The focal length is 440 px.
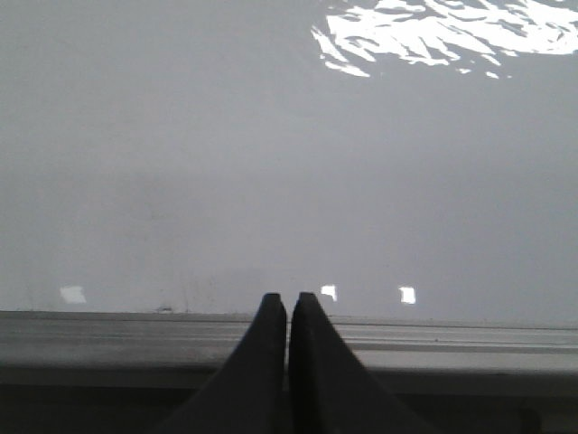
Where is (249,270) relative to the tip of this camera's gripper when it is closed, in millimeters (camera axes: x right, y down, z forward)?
(-14, -6, 51)

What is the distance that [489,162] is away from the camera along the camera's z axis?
0.168m

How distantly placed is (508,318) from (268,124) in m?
0.114

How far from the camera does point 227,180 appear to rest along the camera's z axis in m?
0.172

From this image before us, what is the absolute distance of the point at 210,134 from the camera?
0.175 meters

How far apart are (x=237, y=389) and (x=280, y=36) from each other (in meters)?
0.143

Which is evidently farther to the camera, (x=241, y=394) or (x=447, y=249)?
(x=447, y=249)

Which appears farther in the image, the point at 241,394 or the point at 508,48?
the point at 508,48

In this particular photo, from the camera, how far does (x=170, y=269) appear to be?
0.167 m

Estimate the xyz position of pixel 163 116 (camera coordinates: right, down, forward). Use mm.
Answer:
(-50, -33, 177)

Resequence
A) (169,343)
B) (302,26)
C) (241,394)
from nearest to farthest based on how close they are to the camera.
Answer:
(241,394) → (169,343) → (302,26)

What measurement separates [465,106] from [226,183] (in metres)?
0.096

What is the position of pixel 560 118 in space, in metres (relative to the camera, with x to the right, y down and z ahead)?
(0.103, -0.030, 0.171)

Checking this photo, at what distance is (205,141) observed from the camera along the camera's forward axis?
0.572ft

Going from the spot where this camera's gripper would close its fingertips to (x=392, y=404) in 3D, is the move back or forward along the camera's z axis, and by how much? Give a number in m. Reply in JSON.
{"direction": "back", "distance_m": 0.047}

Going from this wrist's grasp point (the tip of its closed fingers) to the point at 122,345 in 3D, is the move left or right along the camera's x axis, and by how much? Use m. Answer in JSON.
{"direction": "left", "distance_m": 0.058}

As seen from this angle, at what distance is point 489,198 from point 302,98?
0.263 feet

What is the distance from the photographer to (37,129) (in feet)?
0.581

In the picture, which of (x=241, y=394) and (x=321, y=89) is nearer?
(x=241, y=394)

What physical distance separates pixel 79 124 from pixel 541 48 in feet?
0.611

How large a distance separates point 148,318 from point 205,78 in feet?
0.311

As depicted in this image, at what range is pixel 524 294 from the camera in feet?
0.535

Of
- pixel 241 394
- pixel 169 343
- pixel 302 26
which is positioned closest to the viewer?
pixel 241 394

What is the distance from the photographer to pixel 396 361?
6.30 inches

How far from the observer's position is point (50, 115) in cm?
17.8

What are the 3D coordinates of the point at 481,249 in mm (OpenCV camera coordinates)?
(71, 18, 165)

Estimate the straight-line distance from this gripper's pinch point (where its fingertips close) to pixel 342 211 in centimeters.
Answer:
6.4
